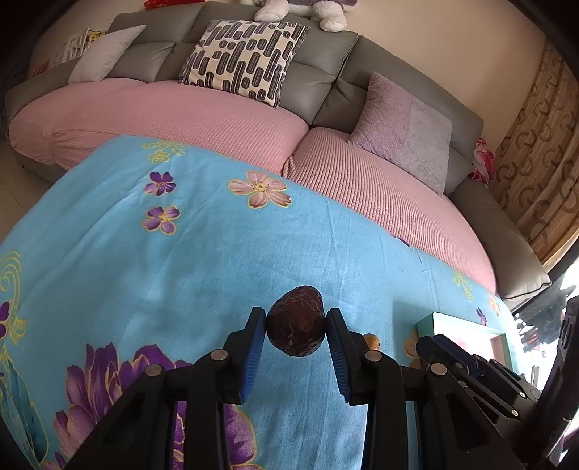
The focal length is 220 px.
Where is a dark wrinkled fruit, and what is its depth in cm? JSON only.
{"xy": [296, 319], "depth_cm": 10.7}
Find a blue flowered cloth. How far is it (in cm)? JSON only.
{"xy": [151, 252], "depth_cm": 17.8}
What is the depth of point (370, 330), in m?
0.221
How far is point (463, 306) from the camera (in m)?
0.318
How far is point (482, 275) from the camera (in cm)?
45.5
